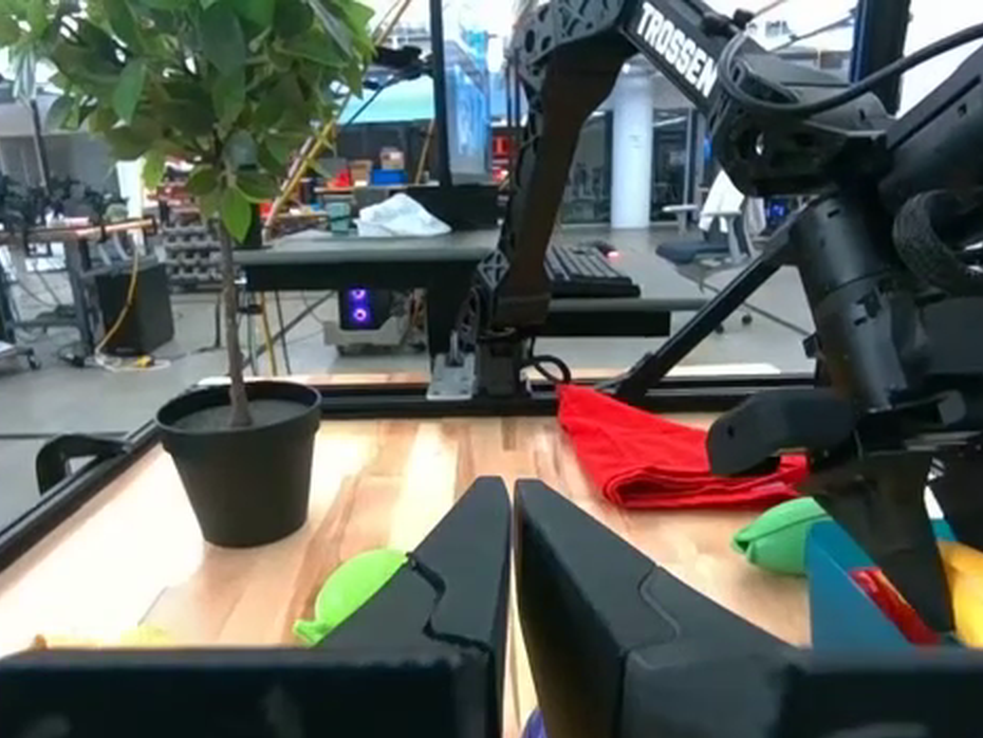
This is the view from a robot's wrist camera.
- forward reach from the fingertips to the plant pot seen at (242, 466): 34.2 cm
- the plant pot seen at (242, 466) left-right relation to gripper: left
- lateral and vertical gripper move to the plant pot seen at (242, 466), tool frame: left by 15.8 cm, down by 16.4 cm
